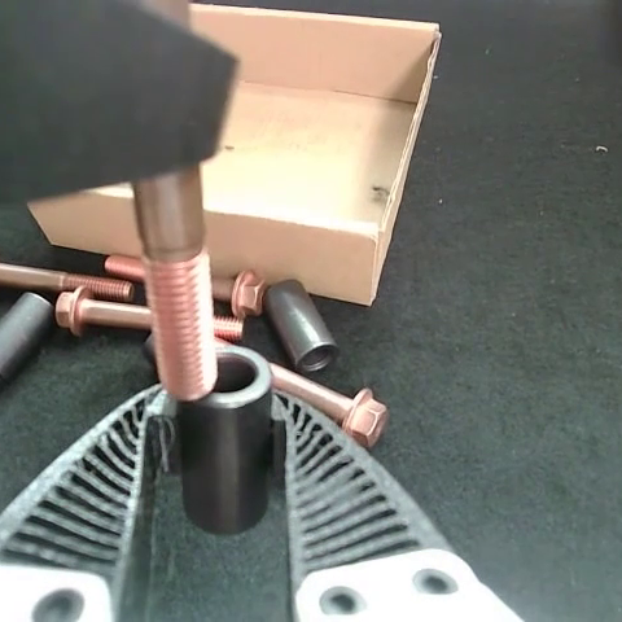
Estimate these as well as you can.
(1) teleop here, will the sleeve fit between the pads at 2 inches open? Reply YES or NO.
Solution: YES
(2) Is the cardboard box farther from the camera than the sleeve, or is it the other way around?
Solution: the cardboard box
